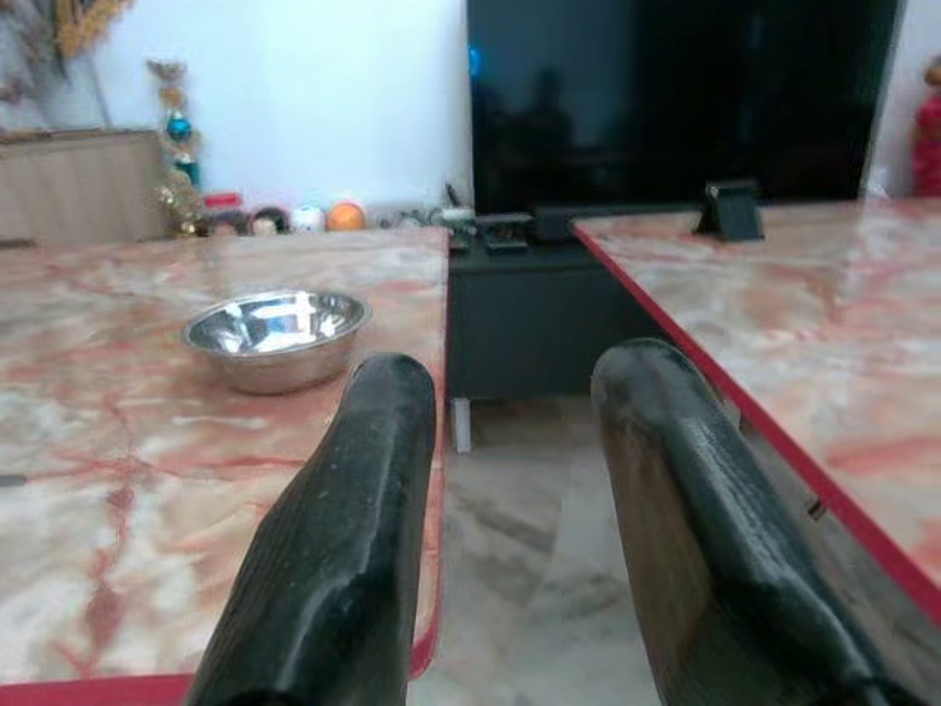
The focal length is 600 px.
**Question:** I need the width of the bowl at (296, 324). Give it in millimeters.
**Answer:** 127

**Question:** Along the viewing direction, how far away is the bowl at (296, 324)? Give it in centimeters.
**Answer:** 51.9

